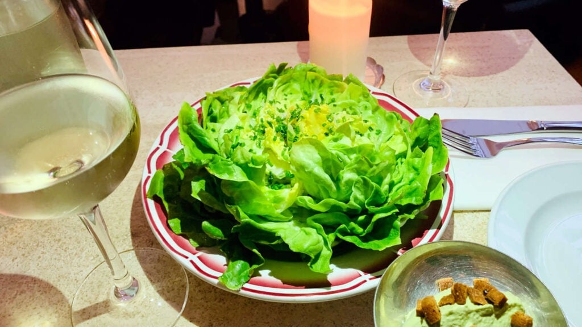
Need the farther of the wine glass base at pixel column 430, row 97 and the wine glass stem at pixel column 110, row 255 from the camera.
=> the wine glass base
